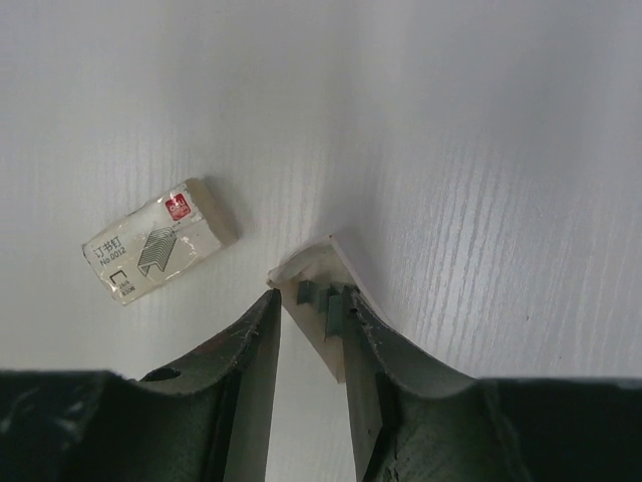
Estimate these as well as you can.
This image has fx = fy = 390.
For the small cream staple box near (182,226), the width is 0.03 m.
